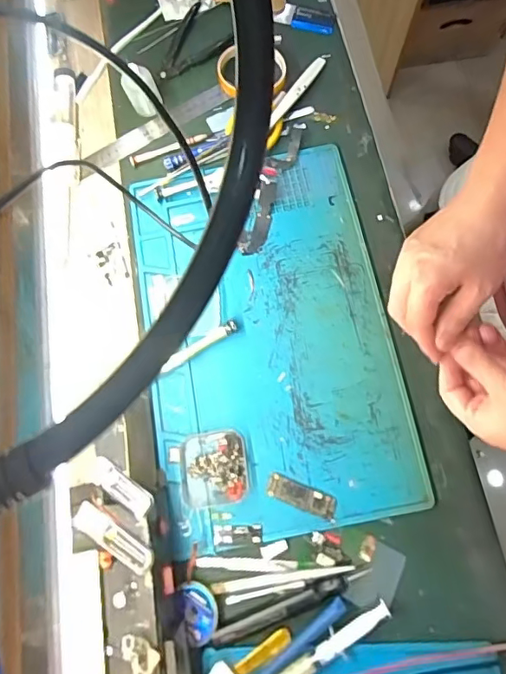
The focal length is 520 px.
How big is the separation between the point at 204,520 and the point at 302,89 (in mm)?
463

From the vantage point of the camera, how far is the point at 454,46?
4.169 feet

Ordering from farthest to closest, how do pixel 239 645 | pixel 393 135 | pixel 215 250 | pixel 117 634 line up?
pixel 393 135 > pixel 239 645 > pixel 117 634 > pixel 215 250

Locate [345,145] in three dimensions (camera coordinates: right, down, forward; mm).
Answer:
(109, -230, 564)

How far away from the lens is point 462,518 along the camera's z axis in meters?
0.539

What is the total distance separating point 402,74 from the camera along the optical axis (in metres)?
1.338

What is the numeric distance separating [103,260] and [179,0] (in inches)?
13.76

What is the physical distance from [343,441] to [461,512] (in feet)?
0.401

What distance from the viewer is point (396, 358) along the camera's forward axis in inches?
21.41

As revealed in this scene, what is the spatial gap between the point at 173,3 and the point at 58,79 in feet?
0.590

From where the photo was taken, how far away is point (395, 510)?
536mm

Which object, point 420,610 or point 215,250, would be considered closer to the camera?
point 215,250

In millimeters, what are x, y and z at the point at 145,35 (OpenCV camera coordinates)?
(-138, -390, 584)

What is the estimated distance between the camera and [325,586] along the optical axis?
0.526 m

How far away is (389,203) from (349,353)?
171 millimetres

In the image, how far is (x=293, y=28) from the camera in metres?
0.580

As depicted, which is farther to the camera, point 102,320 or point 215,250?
point 102,320

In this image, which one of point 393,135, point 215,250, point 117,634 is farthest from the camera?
point 393,135

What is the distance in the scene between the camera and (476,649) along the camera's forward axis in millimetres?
520

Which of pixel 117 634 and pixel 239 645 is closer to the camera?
pixel 117 634

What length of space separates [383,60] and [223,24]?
90.2 cm

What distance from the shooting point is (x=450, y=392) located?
0.452 metres

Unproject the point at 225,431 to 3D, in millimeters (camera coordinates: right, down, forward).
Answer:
(-25, 77, 548)
